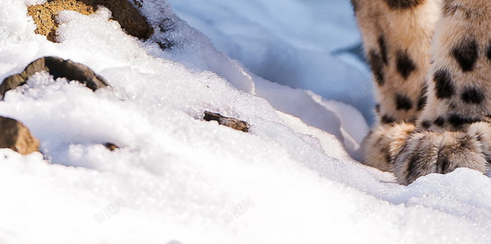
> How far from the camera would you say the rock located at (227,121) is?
1.24 m
